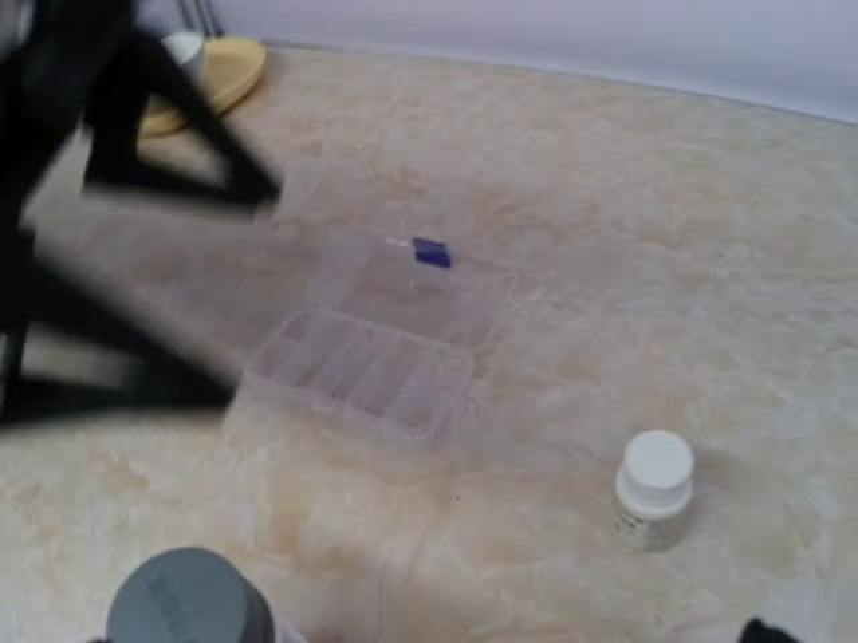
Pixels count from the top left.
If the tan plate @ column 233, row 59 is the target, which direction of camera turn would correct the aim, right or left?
left
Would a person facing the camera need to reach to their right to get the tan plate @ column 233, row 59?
yes
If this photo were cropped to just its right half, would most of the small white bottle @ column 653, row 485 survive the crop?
yes
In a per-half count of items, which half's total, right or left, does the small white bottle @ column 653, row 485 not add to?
left
